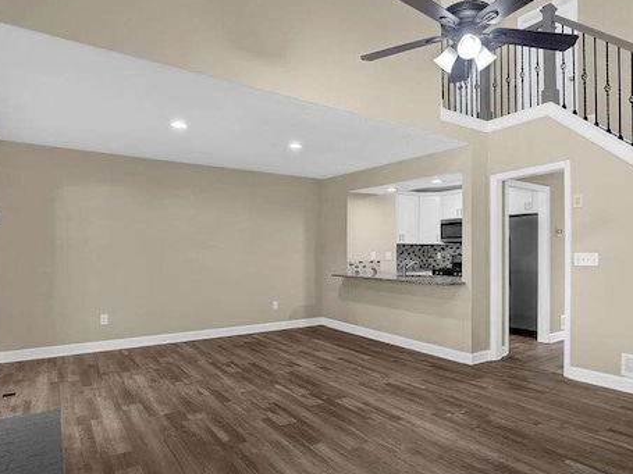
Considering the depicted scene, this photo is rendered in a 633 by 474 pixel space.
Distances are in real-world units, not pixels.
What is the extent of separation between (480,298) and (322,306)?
303 centimetres

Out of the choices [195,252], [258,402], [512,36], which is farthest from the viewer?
[195,252]

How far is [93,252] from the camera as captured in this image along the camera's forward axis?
538 centimetres

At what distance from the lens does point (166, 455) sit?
8.57 feet

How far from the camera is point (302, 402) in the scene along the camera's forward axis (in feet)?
11.3

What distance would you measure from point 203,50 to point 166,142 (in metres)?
1.99

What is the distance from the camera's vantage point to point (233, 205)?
20.8 ft

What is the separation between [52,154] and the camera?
522 centimetres

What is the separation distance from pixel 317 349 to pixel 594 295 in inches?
125

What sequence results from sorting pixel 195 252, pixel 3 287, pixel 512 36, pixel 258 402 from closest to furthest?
pixel 512 36 < pixel 258 402 < pixel 3 287 < pixel 195 252

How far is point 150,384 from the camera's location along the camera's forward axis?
4035 mm

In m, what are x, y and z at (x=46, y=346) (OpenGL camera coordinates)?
(-3.16, -1.31, -5.08)

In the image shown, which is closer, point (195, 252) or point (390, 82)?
point (390, 82)

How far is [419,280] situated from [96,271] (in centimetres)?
404

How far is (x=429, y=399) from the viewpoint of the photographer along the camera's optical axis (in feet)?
11.3

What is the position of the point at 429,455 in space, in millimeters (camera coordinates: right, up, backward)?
(705, -1362, -2477)

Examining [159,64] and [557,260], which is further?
[557,260]

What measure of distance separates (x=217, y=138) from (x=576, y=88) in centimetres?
483

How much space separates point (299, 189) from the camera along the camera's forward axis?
22.9 feet

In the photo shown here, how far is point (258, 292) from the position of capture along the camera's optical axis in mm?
6496

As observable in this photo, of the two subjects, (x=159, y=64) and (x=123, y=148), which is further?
(x=123, y=148)

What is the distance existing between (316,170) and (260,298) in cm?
216

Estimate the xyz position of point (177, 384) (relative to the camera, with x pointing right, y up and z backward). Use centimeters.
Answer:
(-132, -142, -402)
